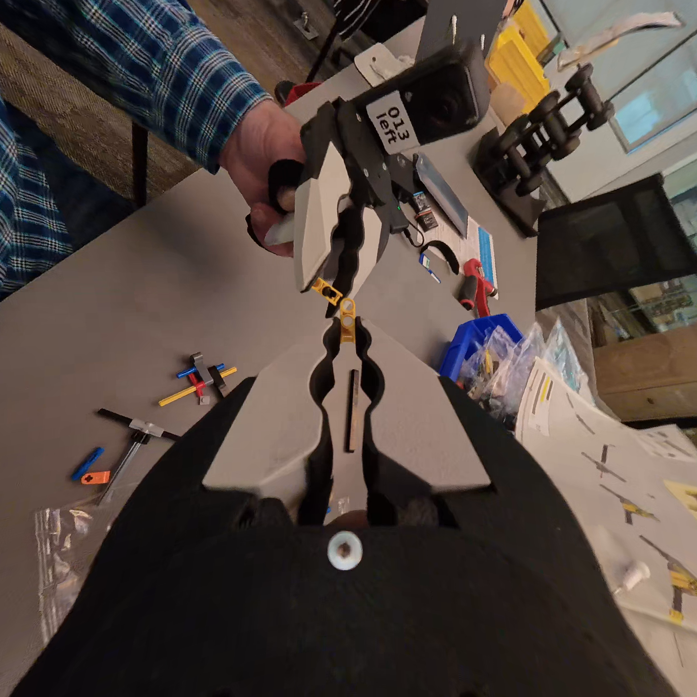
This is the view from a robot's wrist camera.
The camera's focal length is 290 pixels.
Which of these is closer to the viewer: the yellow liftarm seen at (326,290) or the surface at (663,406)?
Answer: The yellow liftarm seen at (326,290) is nearer.
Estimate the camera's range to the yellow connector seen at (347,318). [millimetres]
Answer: Maybe 145mm.
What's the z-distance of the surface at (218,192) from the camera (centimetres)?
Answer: The depth is 35.0cm.
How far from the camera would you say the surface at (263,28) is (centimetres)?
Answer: 162.2cm or so.
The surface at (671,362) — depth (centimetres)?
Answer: Roughly 242.7cm from the viewpoint.
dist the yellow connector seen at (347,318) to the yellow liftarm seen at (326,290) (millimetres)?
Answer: About 31mm, straight-line.
